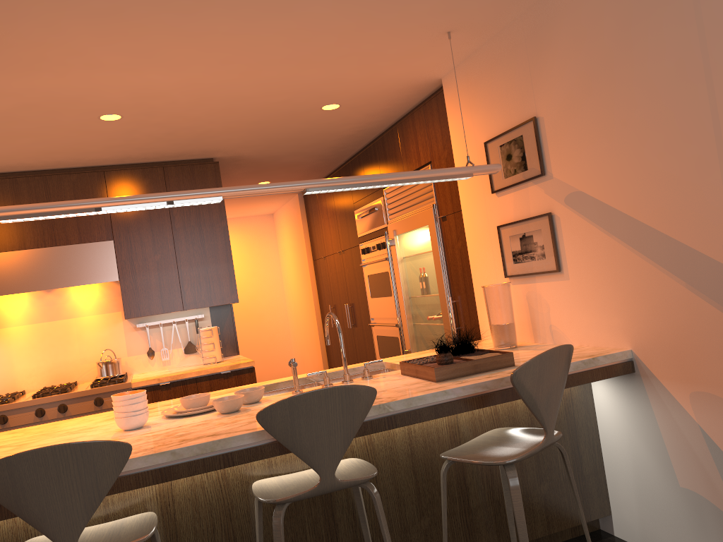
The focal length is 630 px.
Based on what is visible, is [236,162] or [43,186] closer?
[43,186]

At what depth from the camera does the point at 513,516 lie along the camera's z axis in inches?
106

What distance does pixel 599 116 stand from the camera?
2.72m

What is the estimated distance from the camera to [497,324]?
10.9ft

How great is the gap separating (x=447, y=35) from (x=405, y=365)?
5.67 feet

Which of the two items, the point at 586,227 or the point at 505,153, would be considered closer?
the point at 586,227

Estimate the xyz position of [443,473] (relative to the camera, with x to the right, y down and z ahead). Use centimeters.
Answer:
(31, 77, 237)

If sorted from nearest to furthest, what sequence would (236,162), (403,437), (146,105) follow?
(403,437)
(146,105)
(236,162)

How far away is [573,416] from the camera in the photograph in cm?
296

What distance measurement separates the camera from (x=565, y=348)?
225 centimetres

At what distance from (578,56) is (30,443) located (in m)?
2.89

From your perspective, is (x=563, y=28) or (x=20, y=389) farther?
(x=20, y=389)

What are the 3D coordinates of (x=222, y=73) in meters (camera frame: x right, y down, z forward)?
(-0.74, -1.05, 3.33)

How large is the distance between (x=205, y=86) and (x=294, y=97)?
2.08 feet

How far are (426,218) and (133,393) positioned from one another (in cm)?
249

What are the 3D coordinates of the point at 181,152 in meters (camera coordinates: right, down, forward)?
(-1.39, -0.92, 4.85)

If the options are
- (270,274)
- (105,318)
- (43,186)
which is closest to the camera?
(43,186)

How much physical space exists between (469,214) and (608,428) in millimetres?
1525

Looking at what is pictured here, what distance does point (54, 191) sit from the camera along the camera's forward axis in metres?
4.75

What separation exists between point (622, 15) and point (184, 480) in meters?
2.52

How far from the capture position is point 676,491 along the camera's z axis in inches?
102

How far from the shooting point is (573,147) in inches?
114

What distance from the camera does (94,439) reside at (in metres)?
2.49
